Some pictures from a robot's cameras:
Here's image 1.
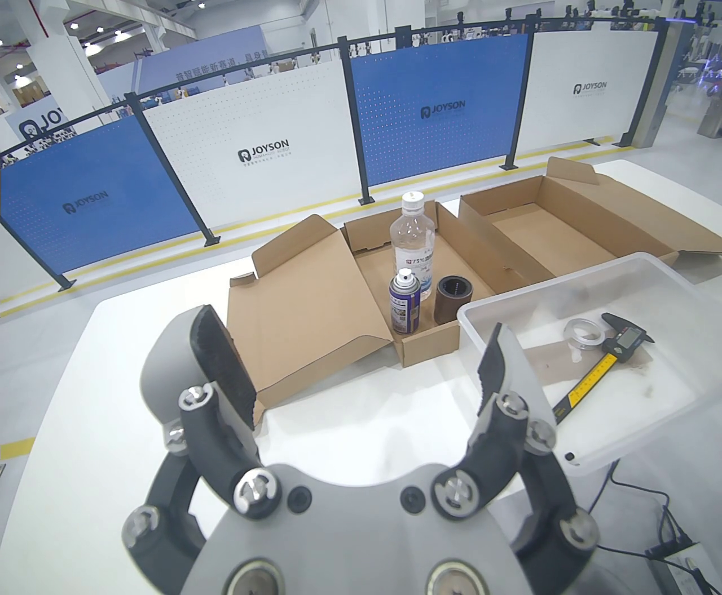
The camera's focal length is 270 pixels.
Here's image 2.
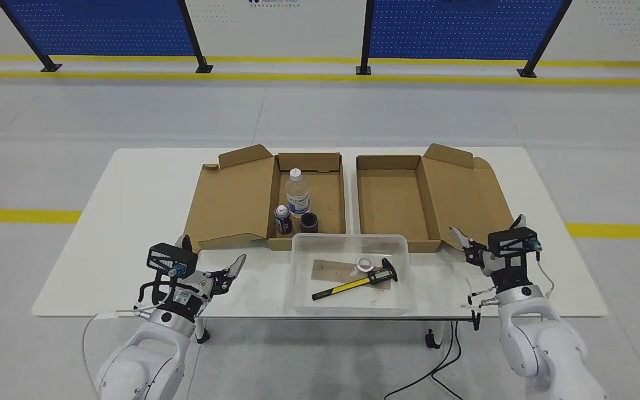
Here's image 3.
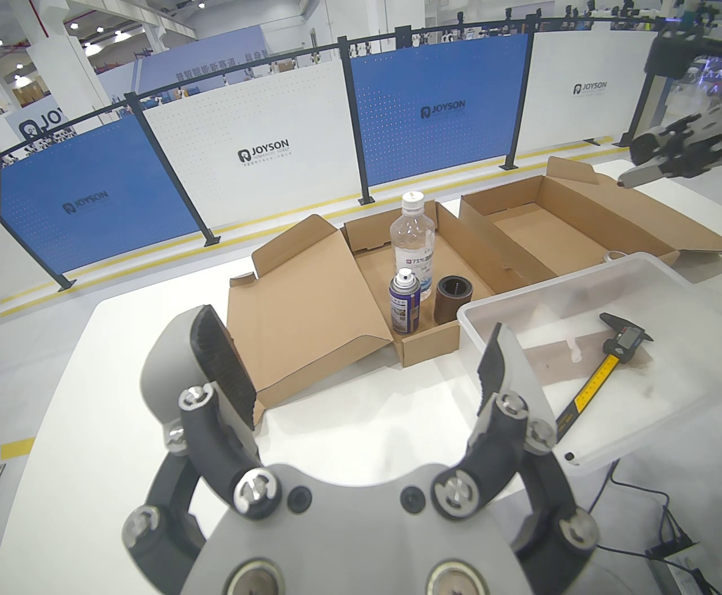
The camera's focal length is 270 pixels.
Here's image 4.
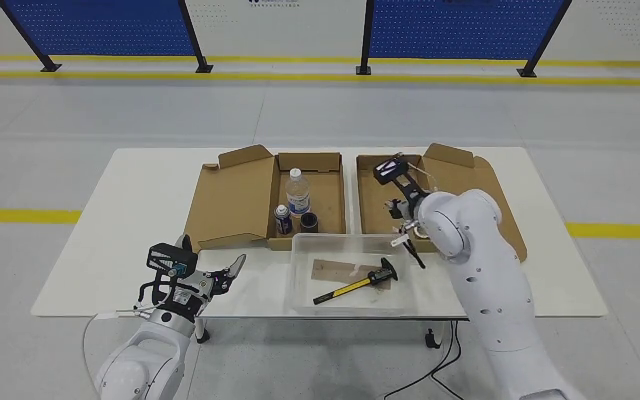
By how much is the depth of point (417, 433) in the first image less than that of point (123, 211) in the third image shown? 1863 mm
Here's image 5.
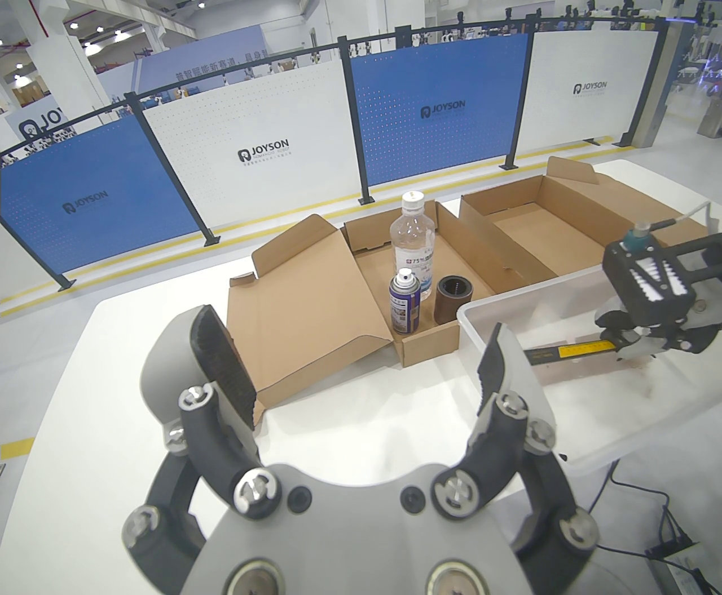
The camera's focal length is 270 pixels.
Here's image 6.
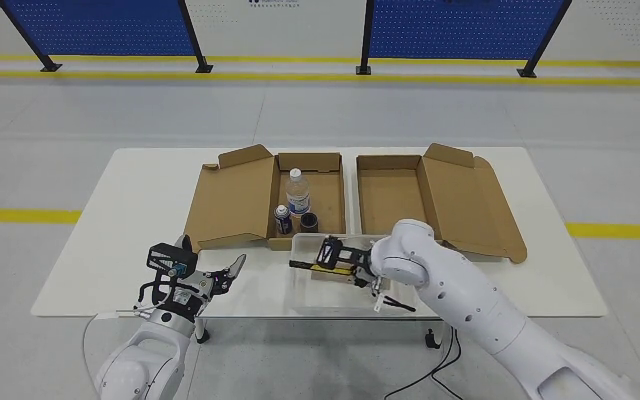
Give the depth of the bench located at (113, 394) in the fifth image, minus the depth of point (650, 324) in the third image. 67 mm
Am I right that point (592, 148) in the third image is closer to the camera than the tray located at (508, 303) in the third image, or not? No
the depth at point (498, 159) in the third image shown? 2662 mm
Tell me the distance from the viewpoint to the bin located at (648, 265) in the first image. 341 mm
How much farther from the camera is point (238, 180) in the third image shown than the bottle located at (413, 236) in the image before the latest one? 1866 mm
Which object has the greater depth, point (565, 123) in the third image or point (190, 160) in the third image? Point (565, 123) in the third image
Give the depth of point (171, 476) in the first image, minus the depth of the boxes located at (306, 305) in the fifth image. -391 mm
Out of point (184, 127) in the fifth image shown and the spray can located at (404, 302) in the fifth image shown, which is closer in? The spray can located at (404, 302) in the fifth image shown
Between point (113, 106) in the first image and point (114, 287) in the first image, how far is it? 1404 mm
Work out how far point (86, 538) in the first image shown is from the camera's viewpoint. 294 mm
